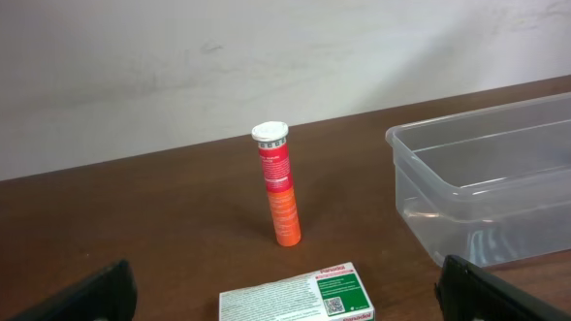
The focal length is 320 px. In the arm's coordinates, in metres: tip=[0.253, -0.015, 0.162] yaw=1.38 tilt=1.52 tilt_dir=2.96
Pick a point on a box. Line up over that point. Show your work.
Box: pixel (299, 300)
Spot straight below the gripper: below the image
Offset right in the image ≈ -0.011 m
Offset up in the image ≈ 0.102 m
Image right, in the arm's axes = (cos(yaw), sin(yaw)) = (cos(1.38), sin(1.38)) = (0.190, 0.982)
Image up, in the arm's axes = (-sin(yaw), cos(yaw)) = (-0.982, 0.190)
Move = offset right · image right + offset up · image up = -0.011 · (0.190, 0.982) + 0.102 · (-0.982, 0.190) = (-0.102, 0.009) m
Target = tip + move = (0.253, -0.015) + (-0.102, 0.009) = (0.151, -0.006) m
Length of the move = √((-0.102)² + 0.009²) = 0.102 m
Lined up to begin with (within 0.02 m)? 0.102 ≥ 0.02, so no
